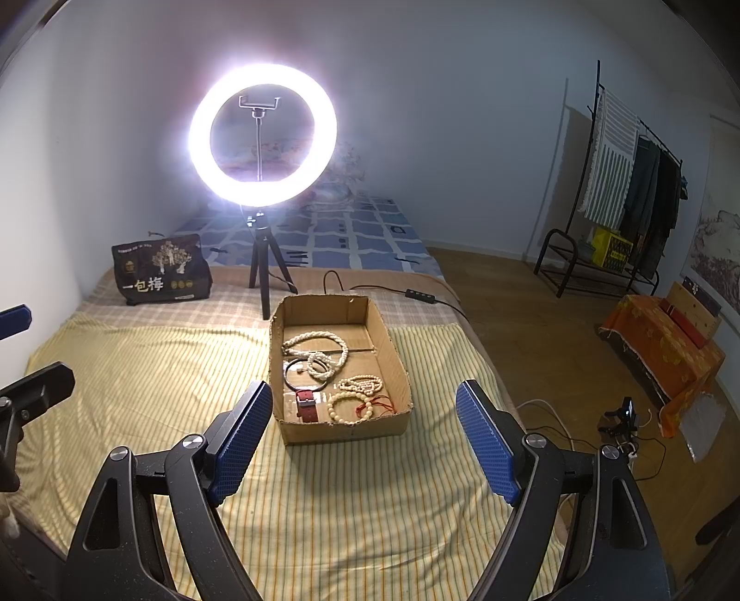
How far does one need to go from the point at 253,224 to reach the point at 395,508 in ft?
1.688

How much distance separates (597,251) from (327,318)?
2.019m

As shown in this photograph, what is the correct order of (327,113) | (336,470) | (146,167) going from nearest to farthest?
1. (336,470)
2. (327,113)
3. (146,167)

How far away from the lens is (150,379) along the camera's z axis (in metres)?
0.362

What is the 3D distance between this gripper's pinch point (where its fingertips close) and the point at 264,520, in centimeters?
25.0

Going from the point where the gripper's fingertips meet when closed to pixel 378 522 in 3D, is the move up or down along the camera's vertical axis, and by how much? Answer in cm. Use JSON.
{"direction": "down", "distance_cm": 20.3}

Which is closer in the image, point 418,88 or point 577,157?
point 418,88

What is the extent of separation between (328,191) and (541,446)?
4.153 feet

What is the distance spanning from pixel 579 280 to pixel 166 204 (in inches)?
103.89

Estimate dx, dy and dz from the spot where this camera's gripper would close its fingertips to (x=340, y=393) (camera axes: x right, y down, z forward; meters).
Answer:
(-0.035, 0.085, 0.261)

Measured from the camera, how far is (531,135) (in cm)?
143.7

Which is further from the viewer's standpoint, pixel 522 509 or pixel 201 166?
pixel 201 166

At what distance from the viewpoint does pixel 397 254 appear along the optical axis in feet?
2.998

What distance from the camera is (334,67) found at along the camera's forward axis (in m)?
1.209

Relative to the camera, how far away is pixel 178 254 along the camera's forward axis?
502 mm

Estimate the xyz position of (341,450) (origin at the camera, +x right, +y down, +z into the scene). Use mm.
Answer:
(-29, 181, 330)

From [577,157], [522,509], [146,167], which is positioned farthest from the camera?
[577,157]

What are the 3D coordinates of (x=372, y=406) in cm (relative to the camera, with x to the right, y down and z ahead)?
(1.1, 13.7, 37.7)

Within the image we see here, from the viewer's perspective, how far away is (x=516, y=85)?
1.233 meters

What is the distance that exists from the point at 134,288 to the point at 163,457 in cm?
62.5

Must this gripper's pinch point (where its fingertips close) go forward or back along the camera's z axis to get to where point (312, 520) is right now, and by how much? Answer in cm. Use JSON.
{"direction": "forward", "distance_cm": 11.7}

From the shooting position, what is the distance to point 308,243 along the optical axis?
0.918 metres

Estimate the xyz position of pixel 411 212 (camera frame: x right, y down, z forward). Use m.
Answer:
(0.311, -0.621, 1.784)

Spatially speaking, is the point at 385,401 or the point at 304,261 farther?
the point at 304,261

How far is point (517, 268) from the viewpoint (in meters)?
1.834

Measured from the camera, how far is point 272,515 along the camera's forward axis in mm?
242

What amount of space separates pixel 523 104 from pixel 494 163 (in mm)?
516
